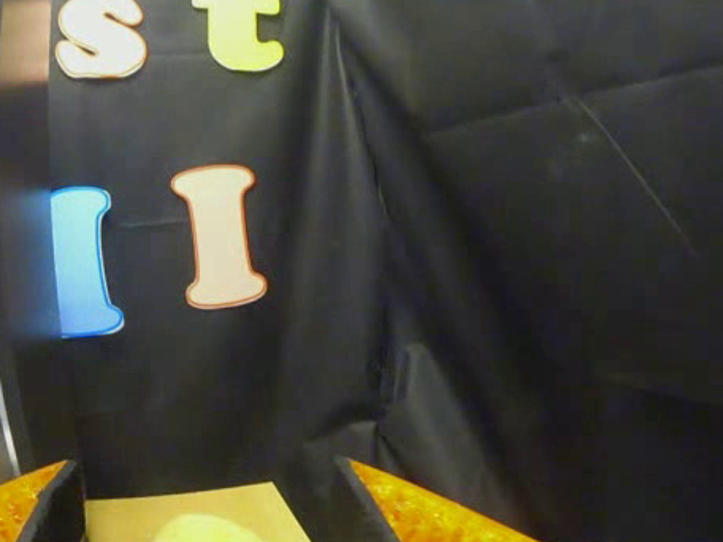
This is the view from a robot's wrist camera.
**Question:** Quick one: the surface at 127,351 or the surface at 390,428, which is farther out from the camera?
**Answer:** The surface at 390,428.

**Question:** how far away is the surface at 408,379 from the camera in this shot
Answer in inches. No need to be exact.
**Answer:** 46 inches, roughly.

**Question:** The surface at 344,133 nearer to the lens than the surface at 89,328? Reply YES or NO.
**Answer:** NO

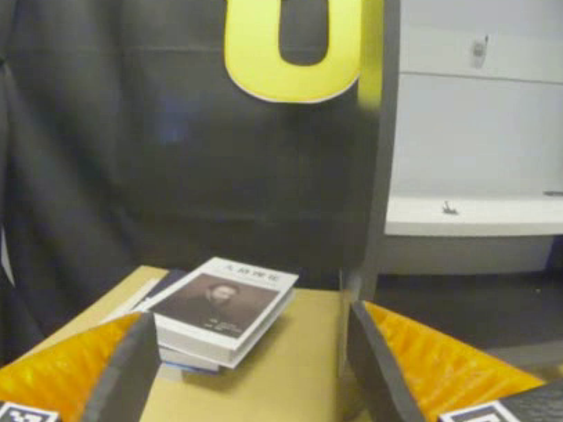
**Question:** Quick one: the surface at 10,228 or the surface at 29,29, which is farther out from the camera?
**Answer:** The surface at 10,228.

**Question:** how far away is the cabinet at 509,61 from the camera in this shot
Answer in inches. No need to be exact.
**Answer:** 26 inches, roughly.

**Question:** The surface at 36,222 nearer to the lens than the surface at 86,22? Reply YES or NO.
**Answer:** NO

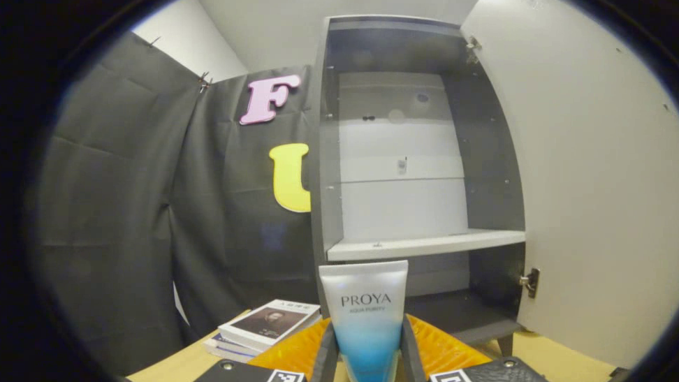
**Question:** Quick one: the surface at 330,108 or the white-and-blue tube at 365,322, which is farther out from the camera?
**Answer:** The surface at 330,108.

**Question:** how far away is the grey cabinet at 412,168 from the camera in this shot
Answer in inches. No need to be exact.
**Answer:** 26 inches, roughly.

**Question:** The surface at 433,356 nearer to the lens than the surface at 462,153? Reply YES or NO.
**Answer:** YES

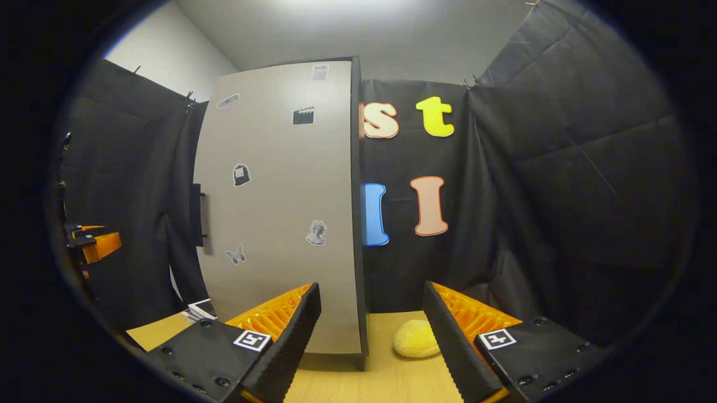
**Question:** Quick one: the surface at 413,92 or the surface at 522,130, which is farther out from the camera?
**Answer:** The surface at 413,92.

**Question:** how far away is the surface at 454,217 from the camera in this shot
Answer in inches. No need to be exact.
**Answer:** 42 inches, roughly.

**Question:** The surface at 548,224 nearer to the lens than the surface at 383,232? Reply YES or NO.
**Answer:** YES

